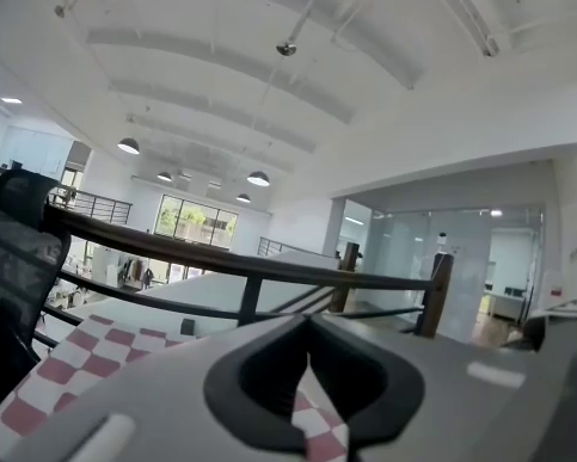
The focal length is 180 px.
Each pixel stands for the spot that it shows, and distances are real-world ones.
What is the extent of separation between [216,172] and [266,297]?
502.3cm

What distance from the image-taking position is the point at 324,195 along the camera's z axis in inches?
139.03

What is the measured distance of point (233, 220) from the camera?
5714 millimetres

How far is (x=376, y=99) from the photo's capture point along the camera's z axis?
2366 millimetres

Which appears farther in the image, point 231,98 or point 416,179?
point 231,98

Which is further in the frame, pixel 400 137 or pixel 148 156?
pixel 148 156

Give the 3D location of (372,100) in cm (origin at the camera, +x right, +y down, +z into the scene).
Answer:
(138.0, -220.7, 244.2)

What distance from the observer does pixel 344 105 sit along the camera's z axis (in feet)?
9.107

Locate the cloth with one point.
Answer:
(71, 356)

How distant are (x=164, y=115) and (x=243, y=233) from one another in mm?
4005

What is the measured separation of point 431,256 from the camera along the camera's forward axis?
303.9cm

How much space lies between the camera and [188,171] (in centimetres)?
526.6

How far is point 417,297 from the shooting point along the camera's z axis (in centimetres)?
304.3

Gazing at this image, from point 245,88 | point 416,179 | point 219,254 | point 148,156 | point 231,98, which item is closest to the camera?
point 219,254

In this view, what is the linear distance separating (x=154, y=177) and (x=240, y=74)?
4357mm

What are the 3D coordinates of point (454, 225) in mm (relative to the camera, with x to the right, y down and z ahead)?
(3225, -102, 2709)

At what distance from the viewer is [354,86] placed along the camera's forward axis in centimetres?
227.7

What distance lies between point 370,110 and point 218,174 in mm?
4834
